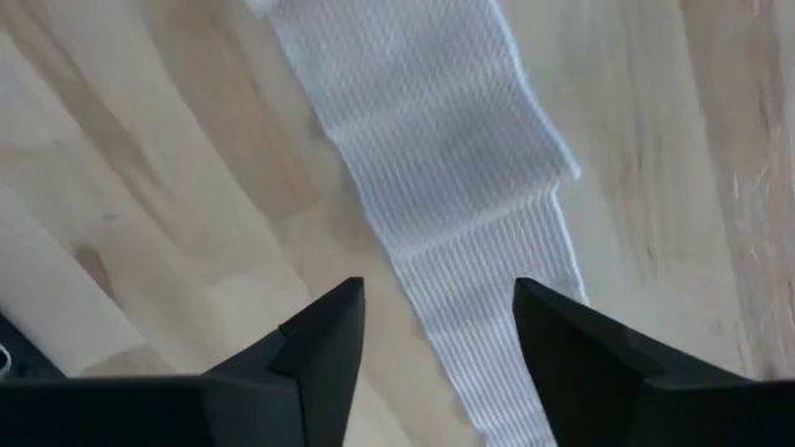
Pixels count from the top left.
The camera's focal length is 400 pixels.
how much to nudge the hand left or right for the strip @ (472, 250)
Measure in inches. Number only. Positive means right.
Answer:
+0.8
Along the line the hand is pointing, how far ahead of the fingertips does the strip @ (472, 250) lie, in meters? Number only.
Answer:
0.066
